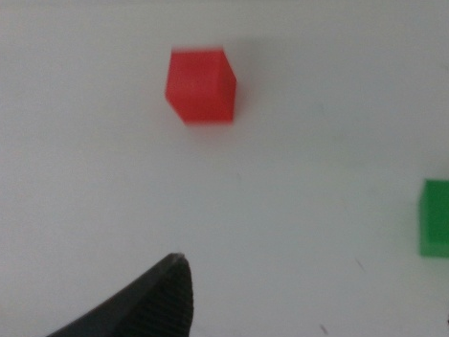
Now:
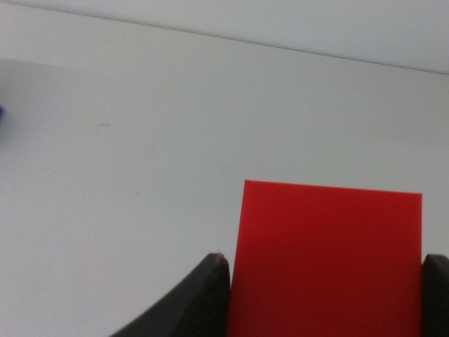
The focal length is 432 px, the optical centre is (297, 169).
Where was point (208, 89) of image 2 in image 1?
[102, 49]
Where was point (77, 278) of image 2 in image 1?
[0, 207]
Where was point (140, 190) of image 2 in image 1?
[47, 136]
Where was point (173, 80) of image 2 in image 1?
[75, 47]
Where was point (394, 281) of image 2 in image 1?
moved
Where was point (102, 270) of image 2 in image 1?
[18, 200]
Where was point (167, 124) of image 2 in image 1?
[69, 83]
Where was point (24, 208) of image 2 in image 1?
out of view
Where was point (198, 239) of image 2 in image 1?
[91, 169]
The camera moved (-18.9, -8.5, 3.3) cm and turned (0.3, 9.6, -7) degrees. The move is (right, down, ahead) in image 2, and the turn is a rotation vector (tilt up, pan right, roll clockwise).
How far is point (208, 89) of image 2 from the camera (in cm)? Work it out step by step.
Same point in image 1: (102, 49)
Lens distortion: small
Without the rotation = (102, 49) rotated by (-0.3, -9.6, 7) degrees = (26, 11)
Disparity in x = 26 − 208 = -182 px
Pixels from centre = 26 − 297 = -271 px
Depth = (focal length × move right − pixels from centre × move ahead) ÷ disparity = (432 × (-18.9) − (-271) × 3.3) ÷ (-182) = (-8164.8 − (-894.3)) ÷ (-182) = -7270.5 ÷ (-182) = 39.9 cm
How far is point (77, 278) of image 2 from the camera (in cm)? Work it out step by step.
Same point in image 1: (0, 207)
Lens distortion: small
Without the rotation = (0, 207) rotated by (-0.3, -9.6, 7) degrees = (-125, 168)
Disparity in x = -125 − 77 = -202 px
Pixels from centre = -125 − 297 = -422 px
Depth = (focal length × move right − pixels from centre × move ahead) ÷ disparity = (432 × (-18.9) − (-422) × 3.3) ÷ (-202) = (-8164.8 − (-1392.6)) ÷ (-202) = -6772.2 ÷ (-202) = 33.5 cm
